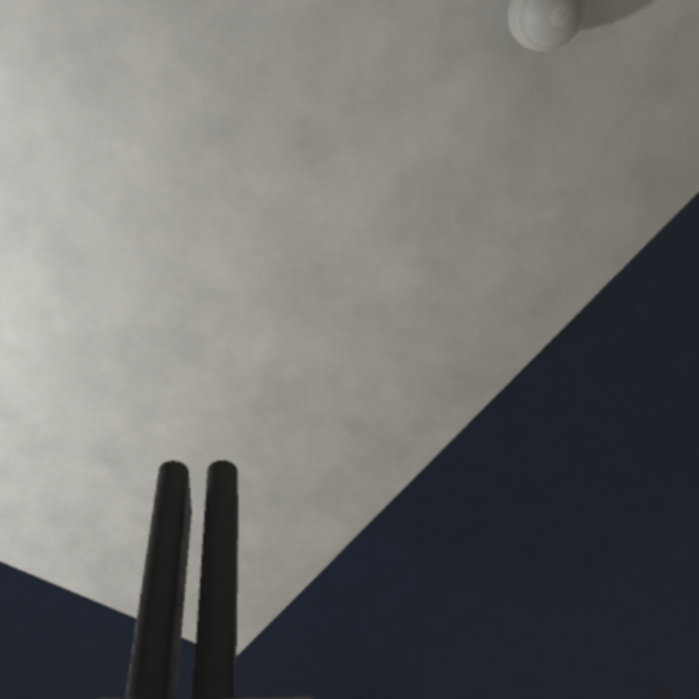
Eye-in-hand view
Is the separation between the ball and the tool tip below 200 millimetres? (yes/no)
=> no
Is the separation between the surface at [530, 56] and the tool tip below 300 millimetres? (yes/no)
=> no
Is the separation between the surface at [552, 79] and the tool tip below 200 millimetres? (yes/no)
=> no
